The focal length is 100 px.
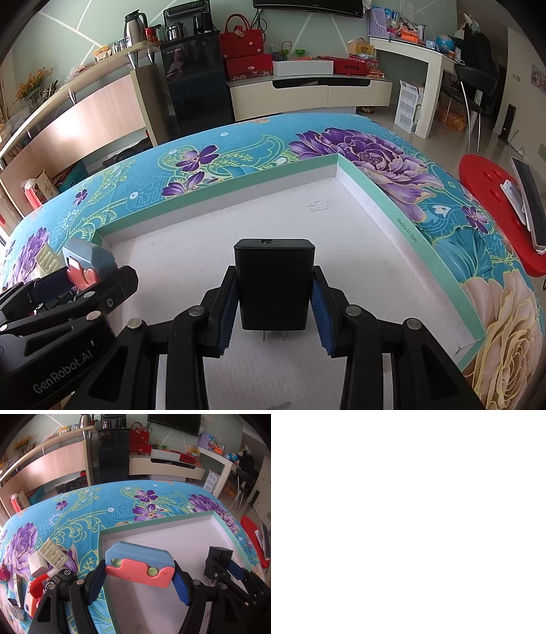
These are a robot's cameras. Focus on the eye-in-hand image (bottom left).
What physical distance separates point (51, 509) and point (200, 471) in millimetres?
1949

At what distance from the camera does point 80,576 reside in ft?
0.47

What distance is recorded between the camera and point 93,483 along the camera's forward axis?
996mm

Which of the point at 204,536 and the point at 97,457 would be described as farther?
the point at 97,457

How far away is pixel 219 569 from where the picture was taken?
0.10 metres

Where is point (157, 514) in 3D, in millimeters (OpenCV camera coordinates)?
(48, -44, 240)

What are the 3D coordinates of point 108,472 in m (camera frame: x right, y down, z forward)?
(-0.332, -0.686, 0.999)

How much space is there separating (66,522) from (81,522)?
0.04 metres

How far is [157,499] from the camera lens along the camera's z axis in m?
0.27

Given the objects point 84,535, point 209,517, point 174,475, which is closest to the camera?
point 84,535

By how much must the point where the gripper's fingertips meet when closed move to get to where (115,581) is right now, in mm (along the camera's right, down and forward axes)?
(-33, 37, 13)

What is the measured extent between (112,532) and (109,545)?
0.02m

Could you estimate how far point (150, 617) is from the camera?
0.365 ft

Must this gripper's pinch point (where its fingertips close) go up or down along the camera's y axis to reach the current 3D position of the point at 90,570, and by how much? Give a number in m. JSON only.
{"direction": "down", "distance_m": 0.026}

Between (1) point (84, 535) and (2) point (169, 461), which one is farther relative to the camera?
(2) point (169, 461)

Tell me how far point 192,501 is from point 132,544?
281 millimetres

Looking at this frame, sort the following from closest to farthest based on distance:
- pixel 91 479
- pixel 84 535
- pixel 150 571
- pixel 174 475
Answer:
pixel 150 571 < pixel 84 535 < pixel 91 479 < pixel 174 475

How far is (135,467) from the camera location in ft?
3.48

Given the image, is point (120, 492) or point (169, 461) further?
point (169, 461)

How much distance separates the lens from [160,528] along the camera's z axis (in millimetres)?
208

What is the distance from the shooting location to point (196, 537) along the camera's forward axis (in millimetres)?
202

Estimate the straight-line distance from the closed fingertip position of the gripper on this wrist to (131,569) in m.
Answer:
0.04

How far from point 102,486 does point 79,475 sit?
49.04 inches

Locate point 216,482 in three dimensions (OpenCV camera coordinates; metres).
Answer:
(1.238, -0.794, 1.142)

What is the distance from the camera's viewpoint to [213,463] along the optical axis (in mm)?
1422

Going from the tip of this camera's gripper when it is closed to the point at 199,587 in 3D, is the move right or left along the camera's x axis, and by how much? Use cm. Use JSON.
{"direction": "right", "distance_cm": 4.9}

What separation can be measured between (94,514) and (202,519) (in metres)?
0.27
